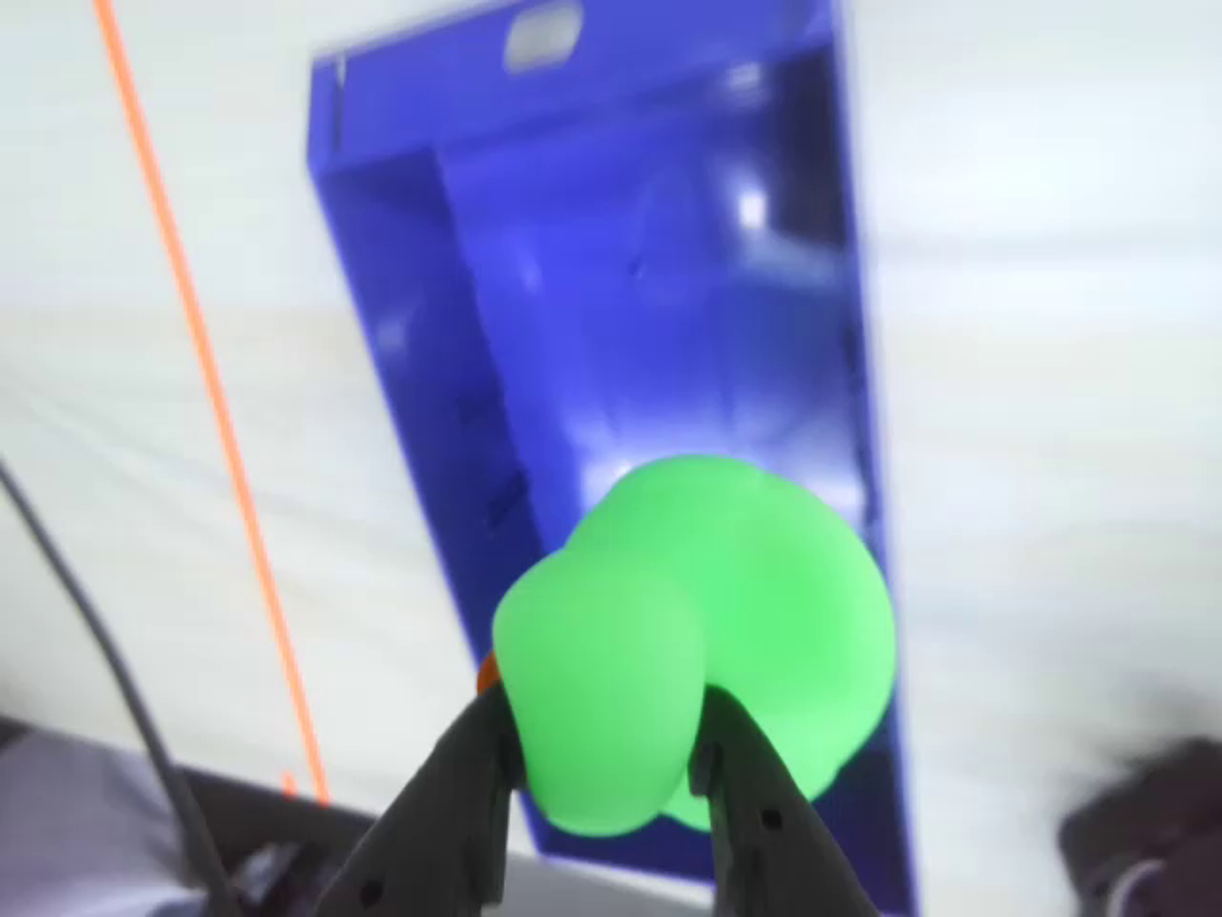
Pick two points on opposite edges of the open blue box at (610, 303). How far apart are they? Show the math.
Real span ~ 12.1 cm
Opposite edges: (374, 360), (853, 245)
Apparent span = sqrt((853 - 374)**2 + (360 - 245)**2) = 493 px
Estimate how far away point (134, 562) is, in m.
0.33
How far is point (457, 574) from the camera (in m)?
0.18
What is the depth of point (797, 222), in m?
0.17
